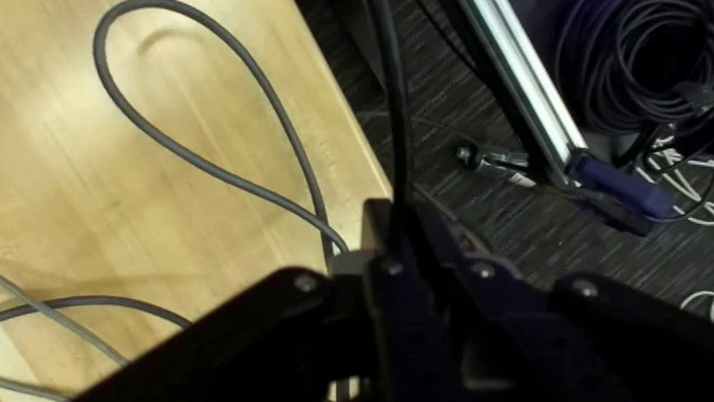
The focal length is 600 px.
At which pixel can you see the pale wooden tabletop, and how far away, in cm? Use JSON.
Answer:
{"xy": [19, 156], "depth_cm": 34.9}

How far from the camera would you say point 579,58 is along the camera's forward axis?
509mm

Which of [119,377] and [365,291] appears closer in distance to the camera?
[119,377]

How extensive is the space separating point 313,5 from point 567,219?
845 millimetres

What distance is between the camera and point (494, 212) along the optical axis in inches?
60.63

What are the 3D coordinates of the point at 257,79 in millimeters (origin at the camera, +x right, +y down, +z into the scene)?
(-63, -77, 370)

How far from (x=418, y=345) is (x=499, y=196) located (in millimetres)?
1478

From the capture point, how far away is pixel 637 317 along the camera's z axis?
0.117 meters

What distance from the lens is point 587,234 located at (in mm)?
1609

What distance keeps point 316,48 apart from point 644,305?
0.976 ft

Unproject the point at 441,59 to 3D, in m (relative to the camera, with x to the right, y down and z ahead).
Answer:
(0.196, -0.334, 1.426)

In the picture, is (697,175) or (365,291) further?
(697,175)

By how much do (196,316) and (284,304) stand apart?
299mm

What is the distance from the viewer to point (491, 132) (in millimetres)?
1499

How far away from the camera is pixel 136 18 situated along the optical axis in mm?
353

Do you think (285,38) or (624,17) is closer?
(285,38)

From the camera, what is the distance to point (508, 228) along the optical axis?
1.555m

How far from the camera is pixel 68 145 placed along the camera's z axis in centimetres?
35.5
